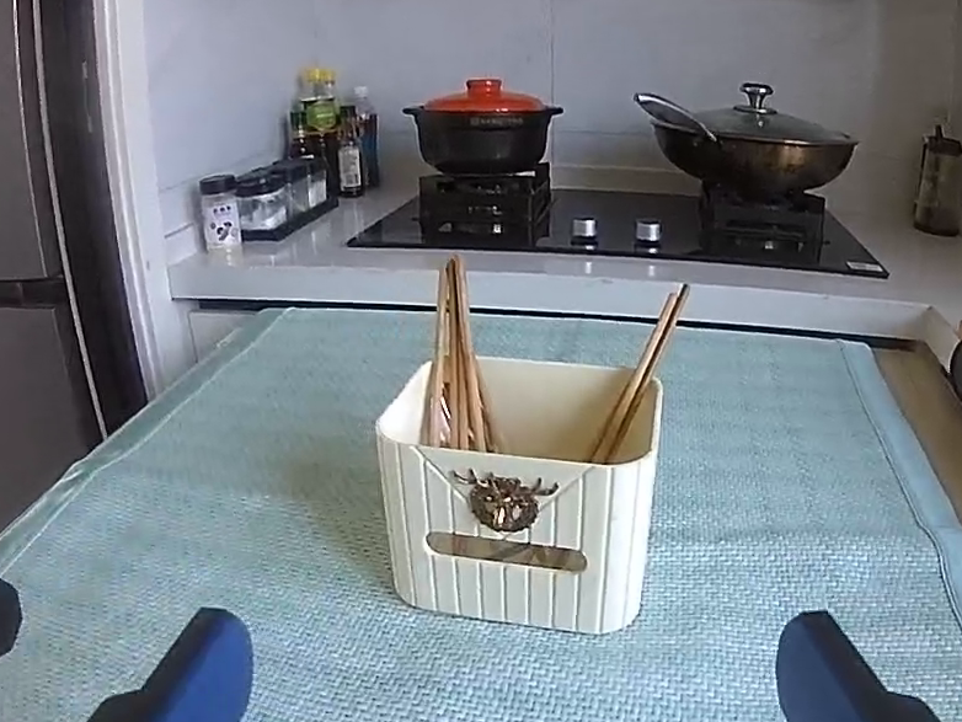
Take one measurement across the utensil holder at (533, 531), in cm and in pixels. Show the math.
True span ≈ 15.6 cm
Opposite edges: (381, 478), (650, 505)
Apparent span = √((650 − 381)² + (505 − 478)²) = 270 px
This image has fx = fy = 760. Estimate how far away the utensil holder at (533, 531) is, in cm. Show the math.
Depth = focal length × true span / apparent span = 760 × 15.6 / 270 = 43.9 cm
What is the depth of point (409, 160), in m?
1.468
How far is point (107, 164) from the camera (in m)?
0.878
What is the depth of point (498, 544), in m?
0.440
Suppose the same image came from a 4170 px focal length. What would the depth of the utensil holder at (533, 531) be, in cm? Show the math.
Depth = focal length × true span / apparent span = 4170 × 15.6 / 270 = 240.9 cm
